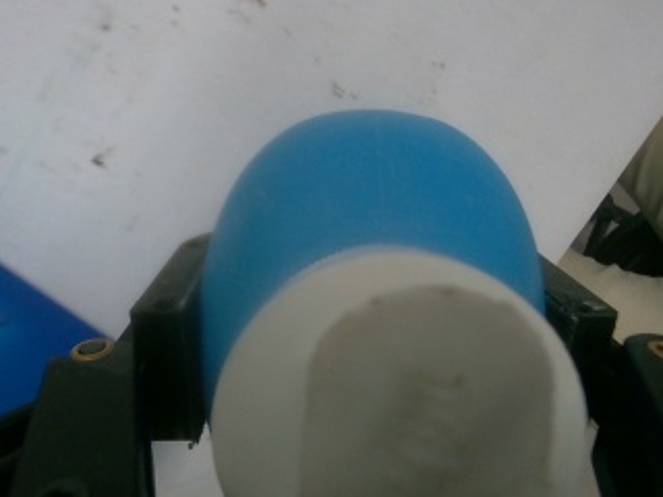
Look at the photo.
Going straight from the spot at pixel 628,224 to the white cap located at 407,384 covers fifty-seven centimetres.
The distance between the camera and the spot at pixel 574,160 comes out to twenty-six centimetres.
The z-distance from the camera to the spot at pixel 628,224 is fifty-three centimetres.
